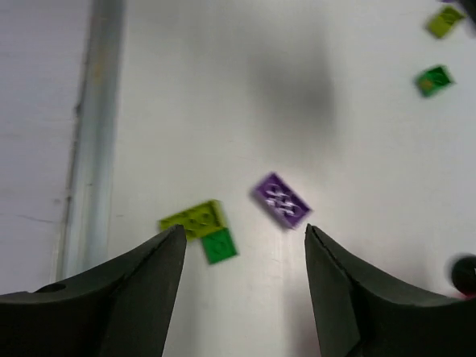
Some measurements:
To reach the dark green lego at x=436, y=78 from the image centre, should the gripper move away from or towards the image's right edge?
towards

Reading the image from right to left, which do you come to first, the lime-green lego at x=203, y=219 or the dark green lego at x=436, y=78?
the dark green lego

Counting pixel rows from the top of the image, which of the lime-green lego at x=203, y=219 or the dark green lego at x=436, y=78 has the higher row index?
the lime-green lego

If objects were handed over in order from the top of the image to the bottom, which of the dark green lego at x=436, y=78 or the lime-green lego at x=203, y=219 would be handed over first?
the dark green lego

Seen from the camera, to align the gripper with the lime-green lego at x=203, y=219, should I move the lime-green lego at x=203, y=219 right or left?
right

